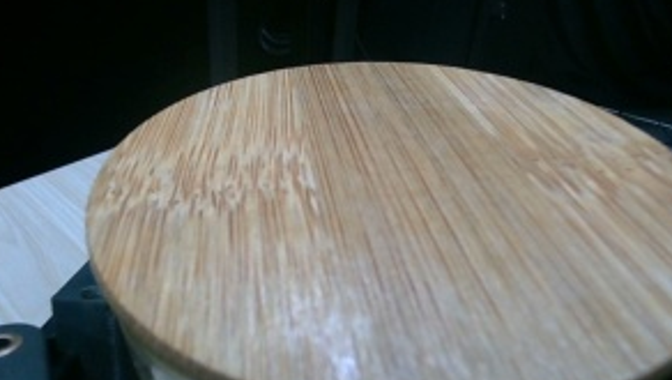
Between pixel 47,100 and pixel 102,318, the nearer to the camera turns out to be pixel 102,318.
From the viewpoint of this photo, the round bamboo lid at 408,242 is 7 cm away.
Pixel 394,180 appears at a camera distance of 8 cm.
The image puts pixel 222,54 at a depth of 24 cm.
